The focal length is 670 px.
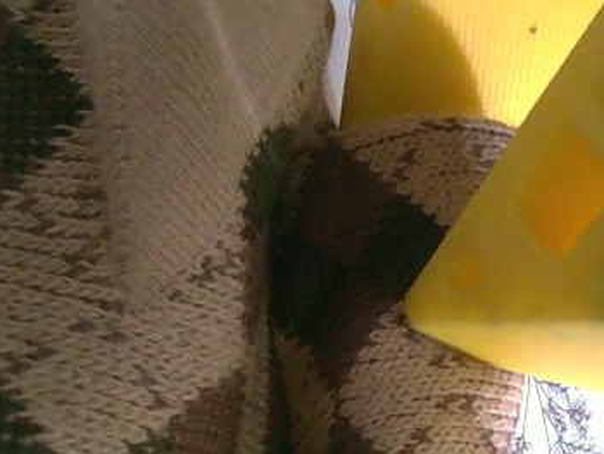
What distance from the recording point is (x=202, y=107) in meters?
0.076

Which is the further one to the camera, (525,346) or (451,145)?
(451,145)

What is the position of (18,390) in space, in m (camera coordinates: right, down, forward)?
(-0.026, 0.015, 0.064)

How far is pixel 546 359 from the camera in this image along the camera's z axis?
66 mm

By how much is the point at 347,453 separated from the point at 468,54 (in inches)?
2.30

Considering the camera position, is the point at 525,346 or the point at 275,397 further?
the point at 275,397

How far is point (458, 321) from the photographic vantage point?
0.070 meters

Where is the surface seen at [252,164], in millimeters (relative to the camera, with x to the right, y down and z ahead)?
(-5, -7, 78)

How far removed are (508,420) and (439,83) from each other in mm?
50

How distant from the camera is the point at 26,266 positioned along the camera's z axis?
0.070m

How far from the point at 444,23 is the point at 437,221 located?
0.098ft

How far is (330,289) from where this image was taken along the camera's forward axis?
0.290ft

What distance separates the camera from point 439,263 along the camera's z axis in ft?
0.247

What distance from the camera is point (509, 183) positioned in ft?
0.215

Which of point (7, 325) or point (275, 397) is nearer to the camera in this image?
point (7, 325)

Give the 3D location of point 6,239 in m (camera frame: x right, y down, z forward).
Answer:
(-0.029, 0.001, 0.071)

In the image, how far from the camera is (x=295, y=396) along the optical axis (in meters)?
0.089

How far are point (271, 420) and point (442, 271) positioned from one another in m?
0.032

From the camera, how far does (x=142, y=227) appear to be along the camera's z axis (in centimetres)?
7.3

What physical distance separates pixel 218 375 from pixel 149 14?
40 millimetres

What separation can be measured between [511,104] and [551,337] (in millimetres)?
52
